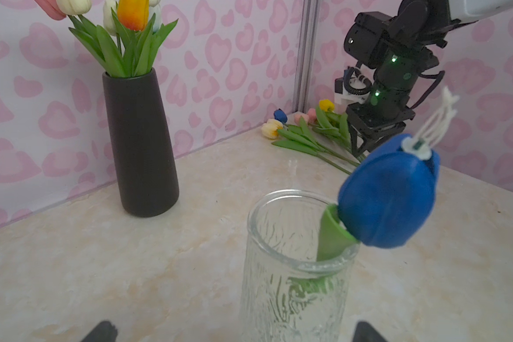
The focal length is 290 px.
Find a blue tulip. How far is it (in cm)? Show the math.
Location: (386, 196)
Opposite edges: (354, 236), (421, 160)
Size in pixels = sqrt((421 - 354)**2 + (236 - 160)**2) = 101 px
Physical size ~ 3.8 cm
Distance = focal length * physical size / size in pixels = 290 * 3.8 / 101 = 10.9 cm
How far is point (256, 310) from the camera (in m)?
0.188
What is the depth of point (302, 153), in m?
0.662
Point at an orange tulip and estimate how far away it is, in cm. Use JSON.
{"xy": [132, 12], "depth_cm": 30.6}
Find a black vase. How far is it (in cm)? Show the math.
Location: (141, 142)
Opposite edges: (130, 77), (153, 216)
Size in pixels = sqrt((153 - 130)**2 + (216 - 77)**2) = 141 px
Physical size ~ 20.4 cm
Distance = focal length * physical size / size in pixels = 290 * 20.4 / 141 = 42.0 cm
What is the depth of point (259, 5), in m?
0.683
